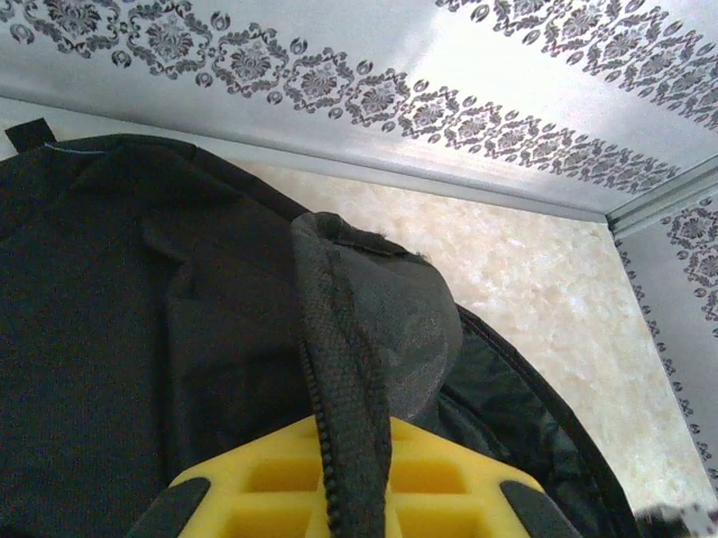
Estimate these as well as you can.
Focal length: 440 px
farther from lens, the point at (706, 340) or the point at (263, 195):
the point at (706, 340)
farther from lens, the point at (228, 247) or the point at (462, 99):
the point at (462, 99)
the point at (448, 72) camera distance:
38.8 centimetres
the point at (477, 47) camera range:
36.8 centimetres
